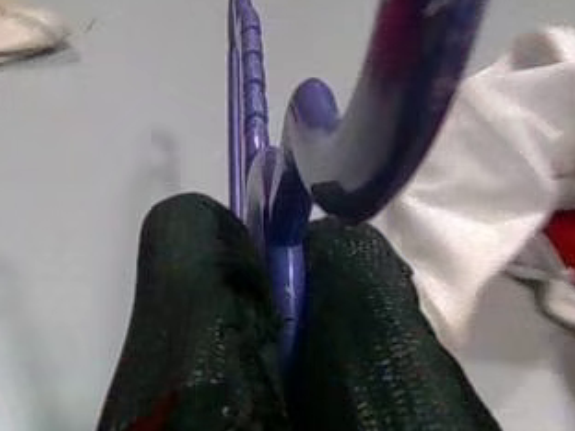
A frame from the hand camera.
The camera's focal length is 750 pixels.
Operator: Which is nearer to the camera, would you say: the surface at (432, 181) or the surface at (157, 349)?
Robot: surface at (157, 349)
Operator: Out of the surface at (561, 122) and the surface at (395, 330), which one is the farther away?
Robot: surface at (561, 122)
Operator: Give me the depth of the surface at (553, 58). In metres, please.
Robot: 0.344
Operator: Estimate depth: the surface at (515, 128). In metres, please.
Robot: 0.291
